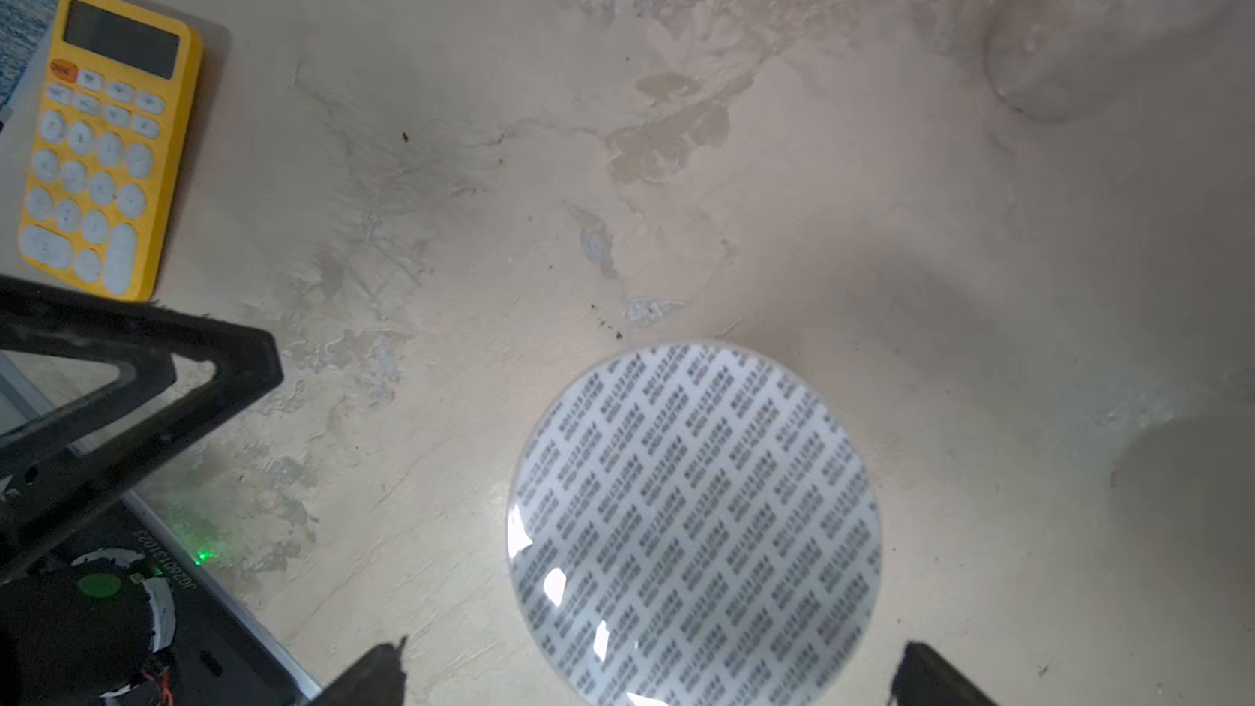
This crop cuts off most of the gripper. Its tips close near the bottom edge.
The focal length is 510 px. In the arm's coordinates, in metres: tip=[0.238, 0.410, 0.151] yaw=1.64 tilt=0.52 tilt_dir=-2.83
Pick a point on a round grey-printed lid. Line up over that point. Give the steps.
Round grey-printed lid: pixel (693, 541)
Going straight down, the gripper lands at: (665, 639)
Offset right in the image ≈ 0.007 m
Offset up in the image ≈ 0.022 m
Image right, in the arm's axes = (cos(yaw), sin(yaw)) = (cos(1.64), sin(1.64)) = (-0.069, 0.998)
Image up, in the arm's axes = (-sin(yaw), cos(yaw)) = (-0.998, -0.069)
Move = offset right × image right + offset up × image up = 0.007 × (-0.069, 0.998) + 0.022 × (-0.998, -0.069) = (-0.022, 0.005) m
Target = tip + move = (0.238, 0.410) + (-0.022, 0.005) = (0.216, 0.415) m
Distance to move = √((-0.022)² + 0.005²) = 0.023 m
Already lined up (within 0.02 m)? 0.023 ≥ 0.02, so no
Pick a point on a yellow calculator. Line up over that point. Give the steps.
Yellow calculator: pixel (106, 144)
Going straight down, the gripper lands at: (665, 639)
Offset right in the image ≈ -0.307 m
Offset up in the image ≈ 0.177 m
Image right, in the arm's axes = (cos(yaw), sin(yaw)) = (cos(1.64), sin(1.64)) = (-0.069, 0.998)
Image up, in the arm's axes = (-sin(yaw), cos(yaw)) = (-0.998, -0.069)
Move = offset right × image right + offset up × image up = -0.307 × (-0.069, 0.998) + 0.177 × (-0.998, -0.069) = (-0.155, -0.319) m
Target = tip + move = (0.238, 0.410) + (-0.155, -0.319) = (0.083, 0.091) m
Distance to move = √((-0.155)² + (-0.319)²) = 0.355 m
Already lined up (within 0.02 m)? 0.355 ≥ 0.02, so no
